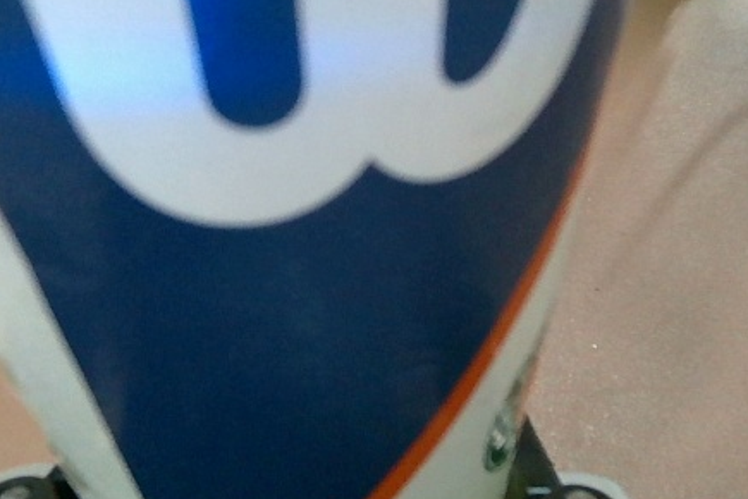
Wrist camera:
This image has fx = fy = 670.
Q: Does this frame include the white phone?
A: No.
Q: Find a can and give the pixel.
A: x=288, y=117
